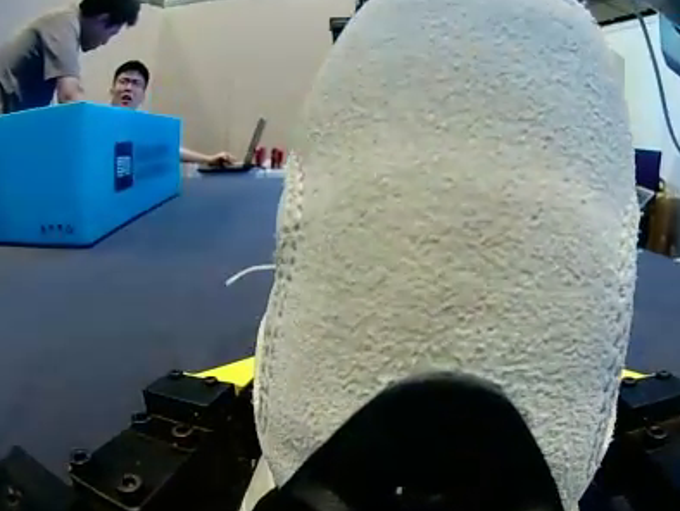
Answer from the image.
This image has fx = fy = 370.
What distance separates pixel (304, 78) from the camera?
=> Roughly 216.0 cm from the viewpoint.
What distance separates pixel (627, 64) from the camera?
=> Roughly 215.4 cm from the viewpoint.
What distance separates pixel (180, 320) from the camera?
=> Roughly 20.1 cm from the viewpoint.
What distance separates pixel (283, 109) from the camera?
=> Roughly 223.7 cm from the viewpoint.
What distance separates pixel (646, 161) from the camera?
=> Roughly 166.0 cm from the viewpoint.
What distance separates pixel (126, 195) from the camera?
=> Roughly 40.5 cm from the viewpoint.
